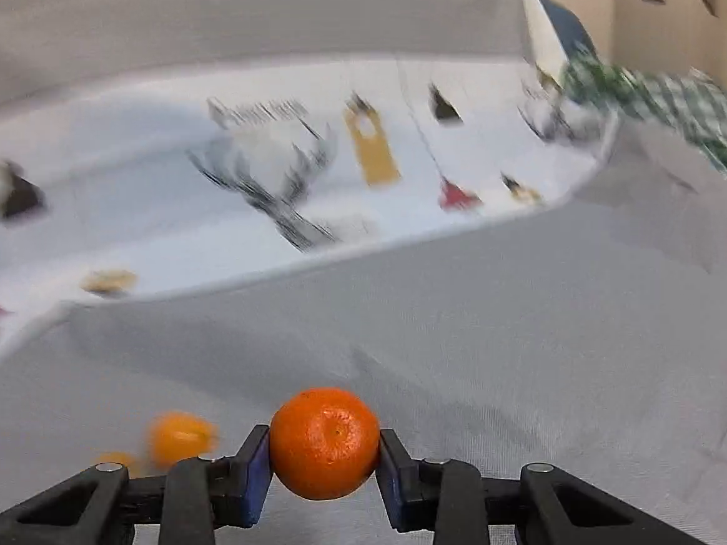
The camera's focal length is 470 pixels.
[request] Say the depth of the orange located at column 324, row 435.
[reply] 12.4 centimetres
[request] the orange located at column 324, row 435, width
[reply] 3.0 centimetres
